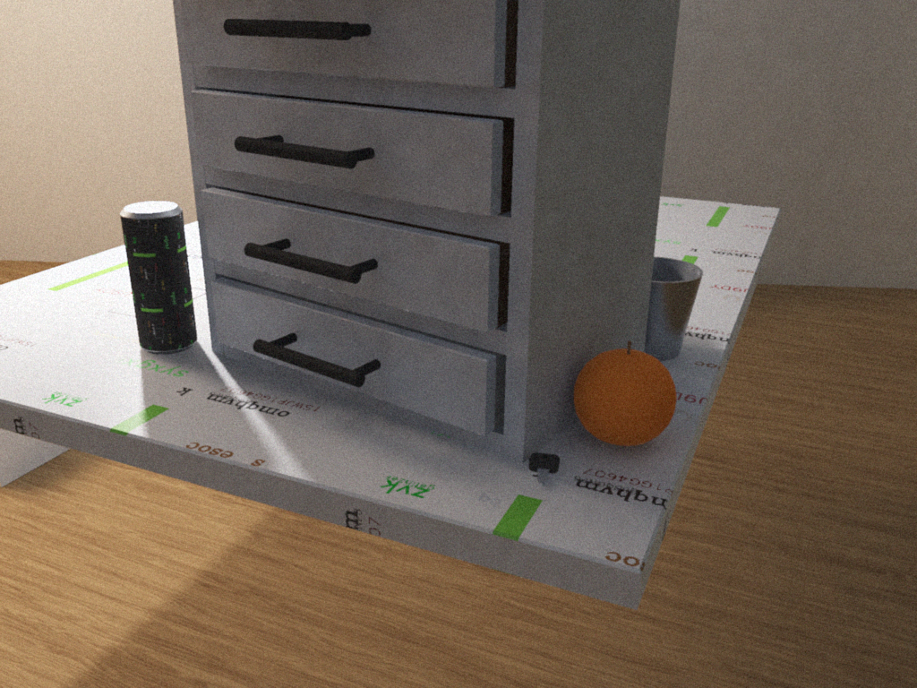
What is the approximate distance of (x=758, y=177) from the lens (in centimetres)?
291.4

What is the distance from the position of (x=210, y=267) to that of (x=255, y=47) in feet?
0.699

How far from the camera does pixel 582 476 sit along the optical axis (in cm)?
58.2

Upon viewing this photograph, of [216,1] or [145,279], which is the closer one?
[216,1]

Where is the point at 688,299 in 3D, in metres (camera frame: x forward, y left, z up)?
(0.745, -0.206, 0.040)

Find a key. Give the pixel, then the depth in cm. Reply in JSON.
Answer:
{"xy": [544, 466], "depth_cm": 58.7}

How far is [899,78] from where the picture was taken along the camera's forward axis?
2758mm

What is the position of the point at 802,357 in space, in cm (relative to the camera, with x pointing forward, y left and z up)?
(242.1, -100.4, -4.0)

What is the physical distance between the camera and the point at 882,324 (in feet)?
8.791

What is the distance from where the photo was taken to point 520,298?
1.817ft

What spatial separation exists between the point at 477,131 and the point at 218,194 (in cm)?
27.0

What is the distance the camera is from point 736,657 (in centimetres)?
130.8

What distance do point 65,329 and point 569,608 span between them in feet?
3.090

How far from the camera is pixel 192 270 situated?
39.86 inches

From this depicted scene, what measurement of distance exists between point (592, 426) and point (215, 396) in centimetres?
31.4

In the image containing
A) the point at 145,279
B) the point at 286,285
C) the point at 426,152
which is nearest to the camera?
the point at 426,152

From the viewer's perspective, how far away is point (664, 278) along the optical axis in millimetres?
802

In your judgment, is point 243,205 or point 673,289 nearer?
point 243,205
